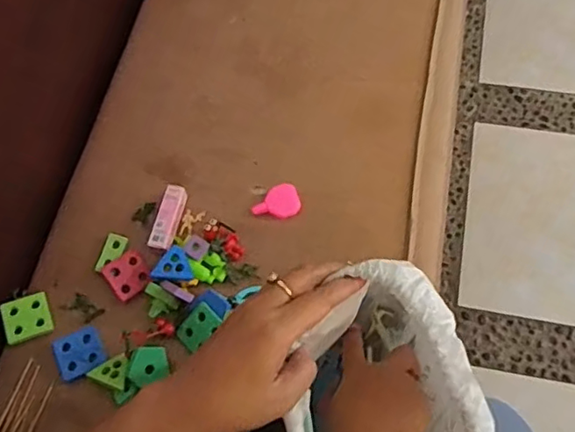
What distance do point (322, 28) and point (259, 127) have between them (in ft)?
0.66

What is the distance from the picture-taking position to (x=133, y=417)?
1.220 feet

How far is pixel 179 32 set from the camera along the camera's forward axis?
0.89 metres

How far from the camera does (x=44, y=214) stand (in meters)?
0.78

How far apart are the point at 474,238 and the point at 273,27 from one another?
554mm

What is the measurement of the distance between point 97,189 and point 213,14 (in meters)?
0.33

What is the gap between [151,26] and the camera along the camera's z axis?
893 millimetres

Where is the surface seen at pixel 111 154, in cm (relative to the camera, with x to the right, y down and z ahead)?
(-24.2, -8.6, 81.2)

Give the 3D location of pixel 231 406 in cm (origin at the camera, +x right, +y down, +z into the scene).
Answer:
(-3.5, 11.8, 36.6)

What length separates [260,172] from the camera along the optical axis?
79.6 centimetres

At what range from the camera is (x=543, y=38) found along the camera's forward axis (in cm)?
126.3

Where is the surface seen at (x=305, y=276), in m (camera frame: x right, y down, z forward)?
(0.013, 0.041, 0.408)

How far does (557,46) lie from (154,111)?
0.91m

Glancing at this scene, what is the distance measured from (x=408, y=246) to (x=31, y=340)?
47.8 centimetres

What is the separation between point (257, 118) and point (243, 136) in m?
0.04

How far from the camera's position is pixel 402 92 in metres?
0.83

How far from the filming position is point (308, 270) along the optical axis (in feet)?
1.35

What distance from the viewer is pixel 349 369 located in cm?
52.0
